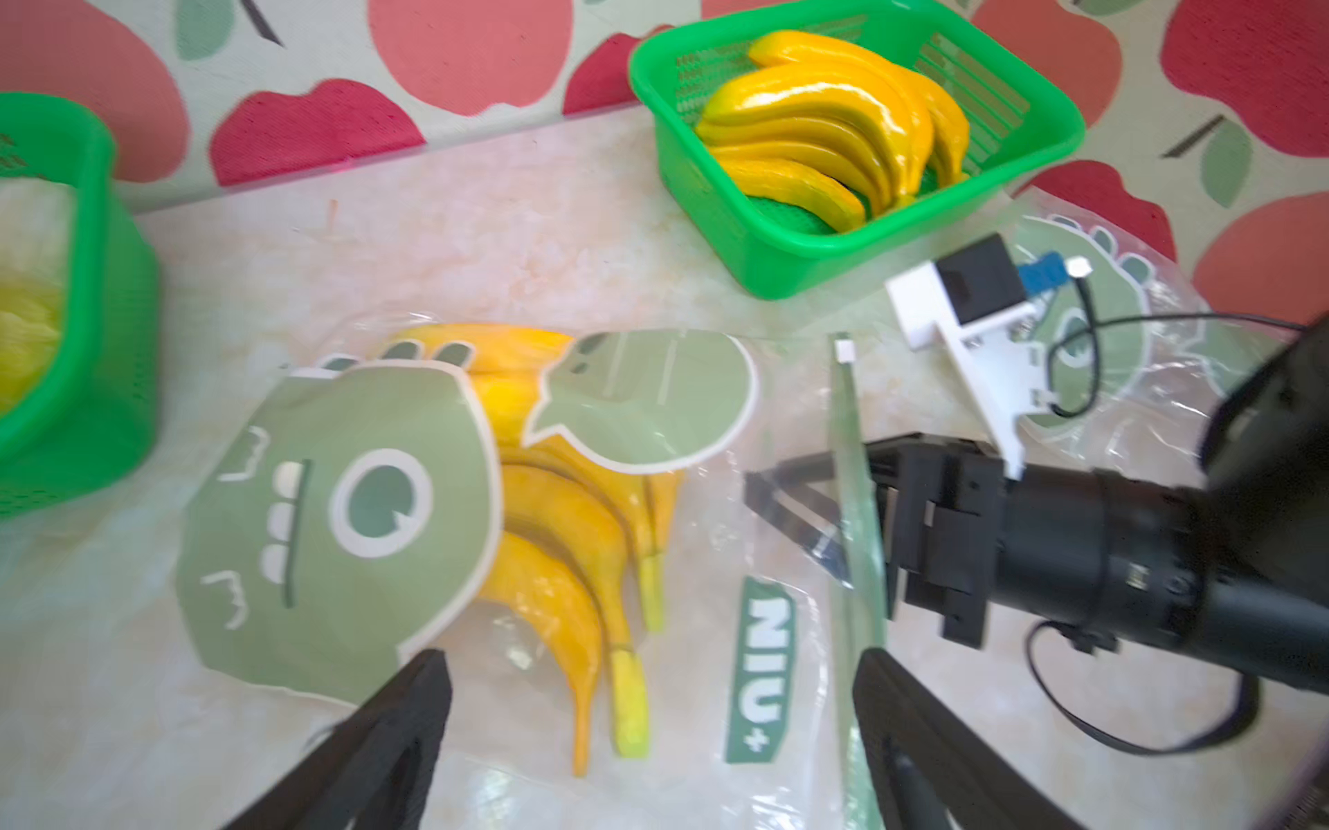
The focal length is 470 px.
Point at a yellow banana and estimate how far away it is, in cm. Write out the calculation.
Position in the image: (828, 90)
Edges: (741, 75), (914, 148)
Size in the image = √((914 - 741)² + (148 - 75)²) = 188 px
Real size ≈ 15.3 cm
Depth = focal length · real size / size in the image = 470 · 15.3 / 188 = 38.2 cm
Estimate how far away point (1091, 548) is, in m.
0.161
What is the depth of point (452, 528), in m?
0.192
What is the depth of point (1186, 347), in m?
0.364
